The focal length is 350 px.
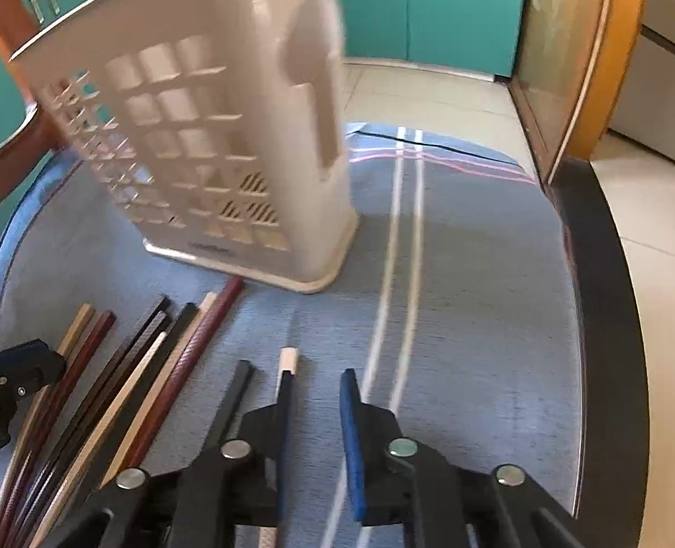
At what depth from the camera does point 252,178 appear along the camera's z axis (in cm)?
12.3

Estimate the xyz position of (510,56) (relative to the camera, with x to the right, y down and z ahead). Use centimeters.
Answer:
(68.4, -85.6, 106.2)

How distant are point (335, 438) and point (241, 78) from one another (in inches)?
5.31

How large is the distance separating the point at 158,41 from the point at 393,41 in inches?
55.19

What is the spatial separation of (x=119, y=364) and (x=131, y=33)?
160mm

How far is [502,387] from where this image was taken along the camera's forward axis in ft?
0.435

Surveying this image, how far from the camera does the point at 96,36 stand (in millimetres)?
74

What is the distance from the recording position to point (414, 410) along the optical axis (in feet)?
0.447

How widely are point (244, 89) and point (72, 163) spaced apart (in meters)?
0.265

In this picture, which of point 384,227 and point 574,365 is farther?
point 384,227

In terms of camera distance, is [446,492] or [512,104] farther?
[512,104]

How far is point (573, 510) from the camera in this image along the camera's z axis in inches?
3.64

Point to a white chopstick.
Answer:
[288,365]

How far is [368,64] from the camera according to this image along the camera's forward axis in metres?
1.268

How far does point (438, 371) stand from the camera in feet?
0.471

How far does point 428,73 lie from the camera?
1.219 meters

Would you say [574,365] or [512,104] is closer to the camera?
[574,365]

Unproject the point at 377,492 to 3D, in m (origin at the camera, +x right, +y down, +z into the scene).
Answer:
(0.010, 0.049, 0.068)
